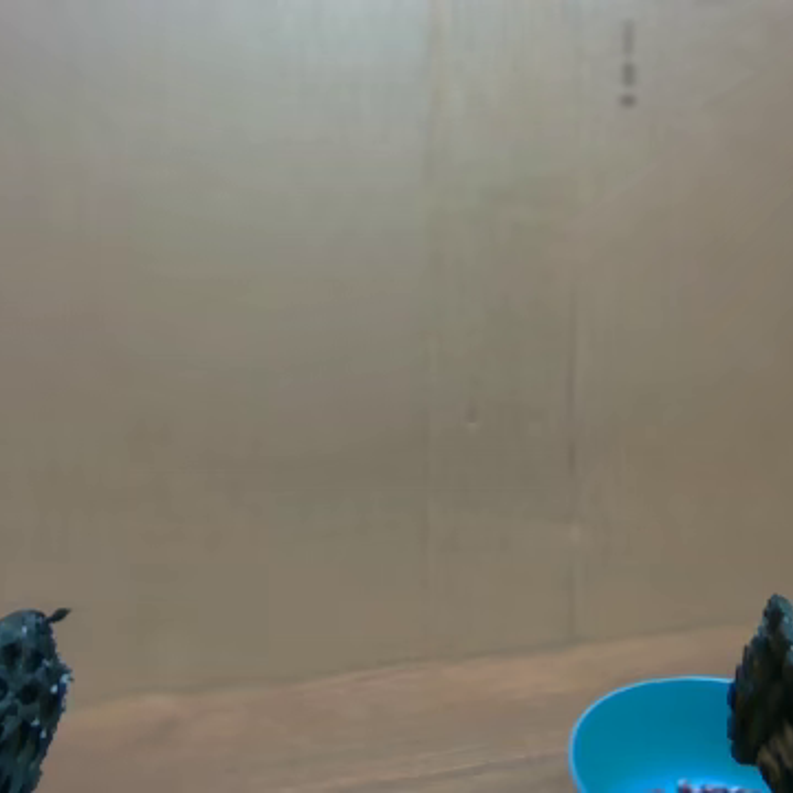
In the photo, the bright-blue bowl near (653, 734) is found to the right of the gripper.
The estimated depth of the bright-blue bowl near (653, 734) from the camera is 16 in.
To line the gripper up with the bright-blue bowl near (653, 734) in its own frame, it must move 11 in down.
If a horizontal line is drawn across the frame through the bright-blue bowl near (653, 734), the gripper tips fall above it.
